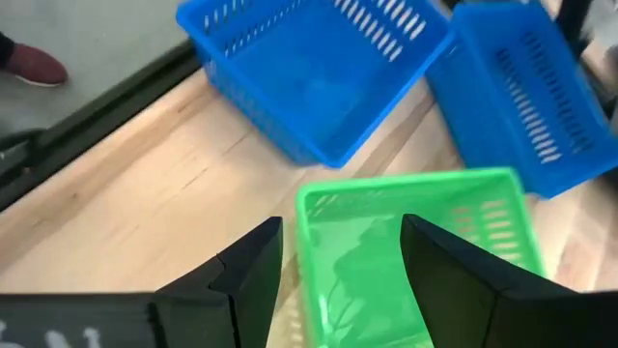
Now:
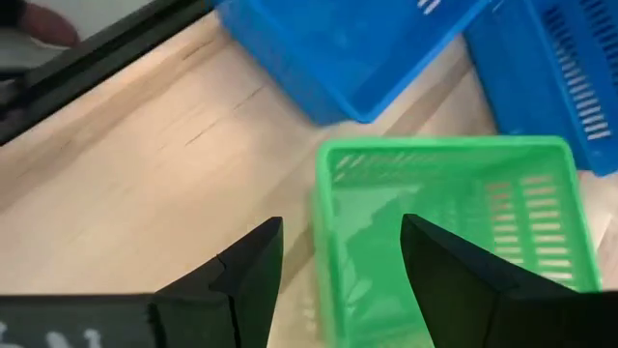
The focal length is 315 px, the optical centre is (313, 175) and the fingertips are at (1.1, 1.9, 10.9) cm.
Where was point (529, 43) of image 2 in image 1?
[481, 82]
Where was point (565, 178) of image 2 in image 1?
[515, 203]
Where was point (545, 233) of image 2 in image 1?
[504, 251]
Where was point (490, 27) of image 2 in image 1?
[447, 70]
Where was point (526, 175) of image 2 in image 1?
[483, 201]
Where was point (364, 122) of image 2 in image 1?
[336, 166]
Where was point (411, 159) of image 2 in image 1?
[380, 195]
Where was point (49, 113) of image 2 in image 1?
[60, 167]
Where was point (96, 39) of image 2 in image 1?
[102, 99]
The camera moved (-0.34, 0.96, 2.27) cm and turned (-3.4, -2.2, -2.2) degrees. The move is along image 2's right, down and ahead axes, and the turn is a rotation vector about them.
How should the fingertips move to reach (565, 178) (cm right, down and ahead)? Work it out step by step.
Same point in image 1: (515, 203)
Lens distortion: small
Corrected for the turn = (515, 203) rotated by (3.4, 2.2, 2.2) degrees = (531, 193)
Parallax in x = 531 - 565 = -34 px
Pixels from centre = 531 - 313 = 218 px
Depth = (focal length × move right - pixels from centre × move ahead) / parallax = (315 × (-0.34) - 218 × 2.27) / (-34) = (-107.1 - 494.86) / (-34) = -601.96 / (-34) = 17.7 cm
Right of the camera ≈ 14.4 cm
Down from the camera ≈ 0.1 cm
From the fingertips = (right, down, depth) - fingertips = (14.4, 0.1, 17.7) - (1.1, 1.9, 10.9) = (13.3, -1.8, 6.8) cm
Between the fingers? no
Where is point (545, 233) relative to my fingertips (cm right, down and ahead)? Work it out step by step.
Same point in image 1: (504, 251)
Lens distortion: small
Corrected for the turn = (504, 251) rotated by (3.4, 2.2, 2.2) degrees = (515, 241)
Parallax in x = 515 - 545 = -30 px
Pixels from centre = 515 - 313 = 202 px
Depth = (focal length × move right - pixels from centre × move ahead) / parallax = (315 × (-0.34) - 202 × 2.27) / (-30) = (-107.1 - 458.54) / (-30) = -565.64 / (-30) = 18.9 cm
Right of the camera ≈ 14.1 cm
Down from the camera ≈ 3.5 cm
From the fingertips = (right, down, depth) - fingertips = (14.1, 3.5, 18.9) - (1.1, 1.9, 10.9) = (13.0, 1.6, 8.0) cm
Between the fingers? no
